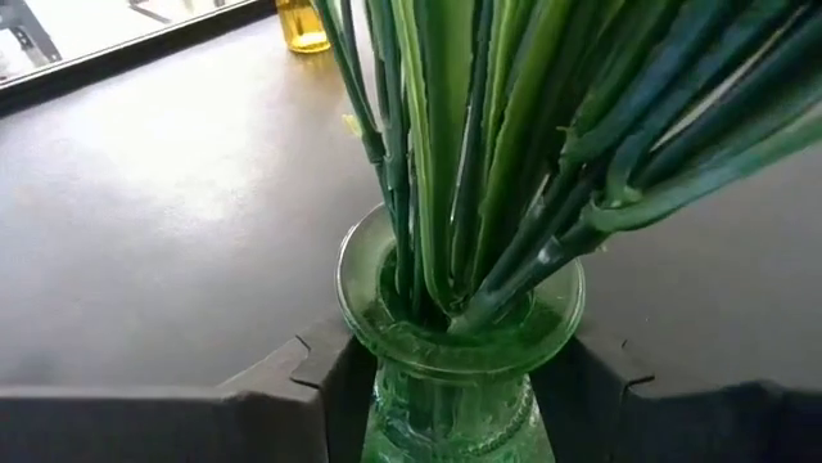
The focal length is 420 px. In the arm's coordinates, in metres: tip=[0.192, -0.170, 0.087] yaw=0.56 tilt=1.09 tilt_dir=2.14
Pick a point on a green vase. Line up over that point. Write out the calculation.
Green vase: pixel (457, 347)
Spot straight below the gripper: (452, 307)
Error right in the image ≈ -0.001 m
Error up in the image ≈ -0.023 m
Image right, in the arm's axes = (cos(yaw), sin(yaw)) = (cos(0.56), sin(0.56)) = (0.847, 0.531)
Image up, in the arm's axes = (-sin(yaw), cos(yaw)) = (-0.531, 0.847)
Move = error right × image right + error up × image up = -0.001 × (0.847, 0.531) + (-0.023) × (-0.531, 0.847) = (0.011, -0.020) m
Goal = tip + move = (0.192, -0.170) + (0.011, -0.020) = (0.203, -0.190) m
Distance to move = √(0.011² + (-0.020)²) = 0.023 m
Lined up already (within 0.02 m)? 0.023 ≥ 0.02, so no
